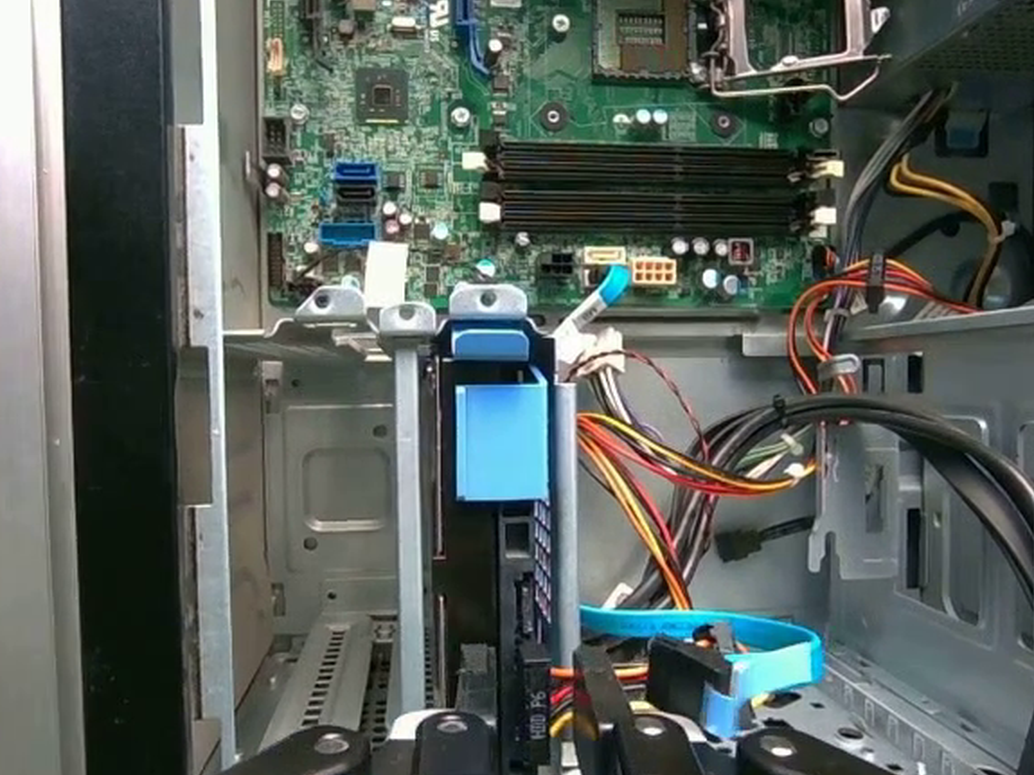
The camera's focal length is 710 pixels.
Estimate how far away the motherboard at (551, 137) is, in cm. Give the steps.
Actual span ≈ 24.0 cm
Endpoints: (263, 137), (829, 137)
Apparent span = 829 - 263 = 566 px
Distance from the camera = focal length × actual span / apparent span = 710 × 24.0 / 566 = 30.1 cm
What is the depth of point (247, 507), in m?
0.27
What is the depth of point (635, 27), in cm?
29.9
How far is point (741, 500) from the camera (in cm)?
32.3
